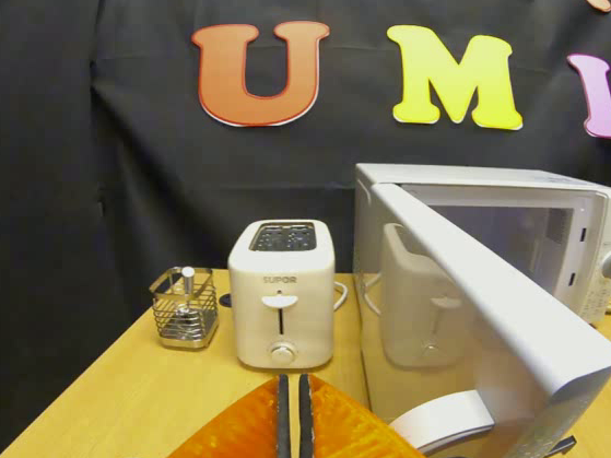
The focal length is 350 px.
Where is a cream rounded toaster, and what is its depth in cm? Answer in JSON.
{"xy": [285, 254], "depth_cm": 37.0}
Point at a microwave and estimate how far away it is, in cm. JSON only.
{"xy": [538, 223], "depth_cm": 45.6}
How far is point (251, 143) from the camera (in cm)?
69.6
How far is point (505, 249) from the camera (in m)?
0.529
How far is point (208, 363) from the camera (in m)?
0.385
